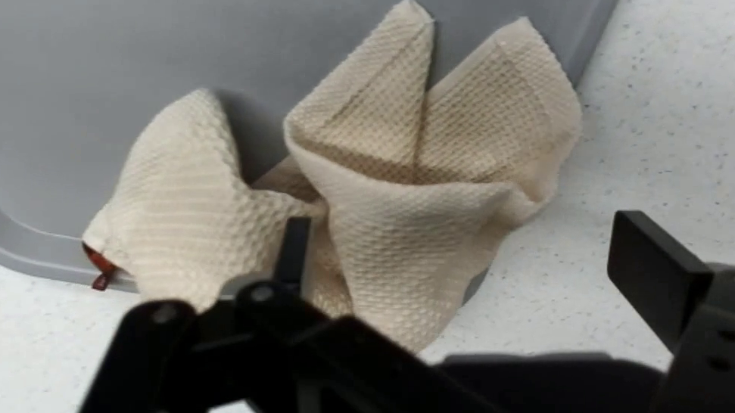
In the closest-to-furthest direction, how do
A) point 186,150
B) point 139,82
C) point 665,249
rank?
point 665,249 < point 186,150 < point 139,82

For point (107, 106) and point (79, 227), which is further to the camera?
point (79, 227)

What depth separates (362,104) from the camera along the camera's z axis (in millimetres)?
274

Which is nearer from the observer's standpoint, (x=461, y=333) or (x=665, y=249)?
(x=665, y=249)

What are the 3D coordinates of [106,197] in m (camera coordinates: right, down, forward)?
(-0.144, -0.005, 0.303)

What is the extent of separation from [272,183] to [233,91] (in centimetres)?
5.5

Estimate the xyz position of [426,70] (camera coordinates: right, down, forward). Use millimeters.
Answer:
(28, -66, 264)

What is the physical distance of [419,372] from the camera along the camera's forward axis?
85 mm

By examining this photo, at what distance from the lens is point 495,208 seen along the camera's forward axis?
23.0 cm

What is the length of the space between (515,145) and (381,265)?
0.101 metres

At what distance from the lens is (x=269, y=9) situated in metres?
0.254

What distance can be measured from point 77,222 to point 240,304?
244 millimetres

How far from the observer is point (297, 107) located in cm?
27.2

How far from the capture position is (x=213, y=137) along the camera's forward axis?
0.773 feet

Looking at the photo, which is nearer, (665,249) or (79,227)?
(665,249)

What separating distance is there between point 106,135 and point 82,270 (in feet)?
0.280

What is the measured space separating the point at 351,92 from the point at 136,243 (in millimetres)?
125

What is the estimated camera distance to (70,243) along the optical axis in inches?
12.43

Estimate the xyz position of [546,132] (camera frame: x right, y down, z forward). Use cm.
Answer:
(8.8, -3.7, 27.3)

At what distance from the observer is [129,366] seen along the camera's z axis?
0.301 feet

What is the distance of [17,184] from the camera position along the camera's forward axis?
0.296m

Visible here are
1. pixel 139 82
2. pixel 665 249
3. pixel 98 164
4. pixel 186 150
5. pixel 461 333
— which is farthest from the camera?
pixel 461 333

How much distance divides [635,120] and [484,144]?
0.084 metres
